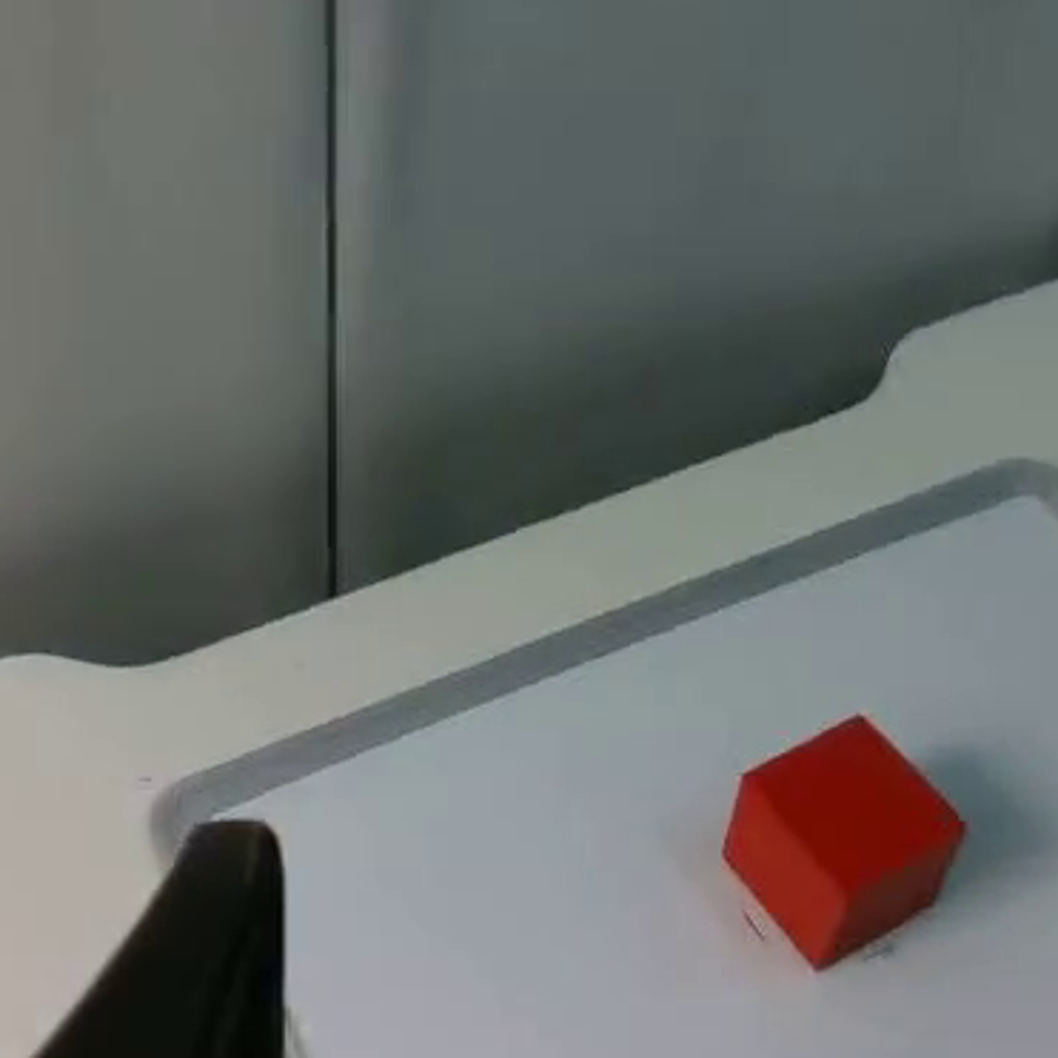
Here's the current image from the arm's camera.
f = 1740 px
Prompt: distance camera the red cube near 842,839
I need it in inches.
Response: 21.2 in, roughly.

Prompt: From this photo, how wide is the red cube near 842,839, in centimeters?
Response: Something like 6.6 cm.

